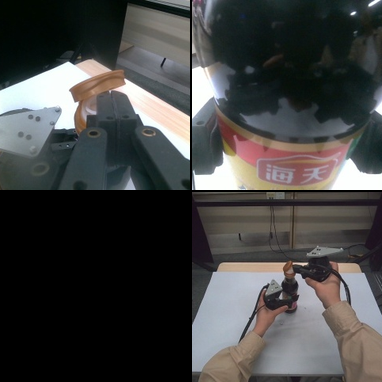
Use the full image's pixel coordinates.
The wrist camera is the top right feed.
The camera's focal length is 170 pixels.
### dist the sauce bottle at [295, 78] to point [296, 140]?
2.3 centimetres

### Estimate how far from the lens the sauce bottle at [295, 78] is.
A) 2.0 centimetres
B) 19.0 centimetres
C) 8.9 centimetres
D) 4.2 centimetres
D

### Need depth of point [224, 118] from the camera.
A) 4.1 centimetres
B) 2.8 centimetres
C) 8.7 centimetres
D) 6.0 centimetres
D

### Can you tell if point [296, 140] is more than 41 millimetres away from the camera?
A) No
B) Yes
B

